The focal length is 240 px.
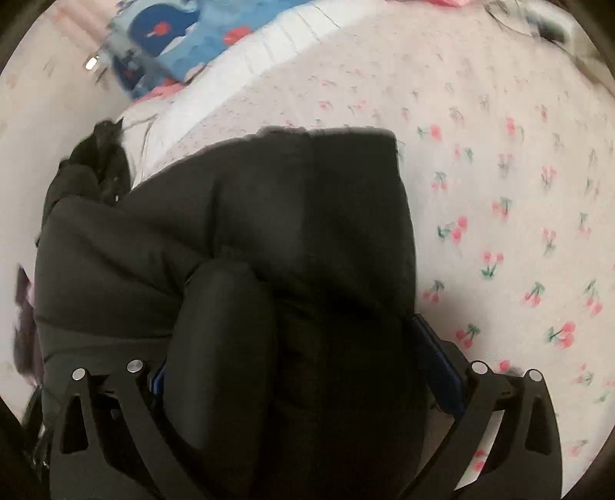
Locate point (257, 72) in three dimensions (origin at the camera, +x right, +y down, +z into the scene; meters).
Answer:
(-0.095, -0.371, 0.376)

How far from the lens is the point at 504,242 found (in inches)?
3.47

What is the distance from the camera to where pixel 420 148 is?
13.8 centimetres

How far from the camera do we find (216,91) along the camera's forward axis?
432 mm

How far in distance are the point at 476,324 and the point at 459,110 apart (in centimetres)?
15.7

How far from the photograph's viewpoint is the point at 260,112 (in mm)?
283

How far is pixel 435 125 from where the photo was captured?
13.8 centimetres

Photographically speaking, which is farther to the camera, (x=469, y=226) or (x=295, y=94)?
(x=295, y=94)

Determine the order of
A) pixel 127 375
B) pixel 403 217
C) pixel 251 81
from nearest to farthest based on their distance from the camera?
1. pixel 127 375
2. pixel 403 217
3. pixel 251 81

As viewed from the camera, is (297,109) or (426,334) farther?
(297,109)

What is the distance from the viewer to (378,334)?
116 mm

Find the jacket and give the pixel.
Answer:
[292, 239]

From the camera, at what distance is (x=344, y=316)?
12.1cm

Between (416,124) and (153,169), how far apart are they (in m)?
0.567

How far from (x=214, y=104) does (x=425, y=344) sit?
55.3 cm

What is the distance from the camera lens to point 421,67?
0.165 metres

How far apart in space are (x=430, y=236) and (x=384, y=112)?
0.411 ft

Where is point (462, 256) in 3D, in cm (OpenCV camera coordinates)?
(8.0, 0.2, 10.0)
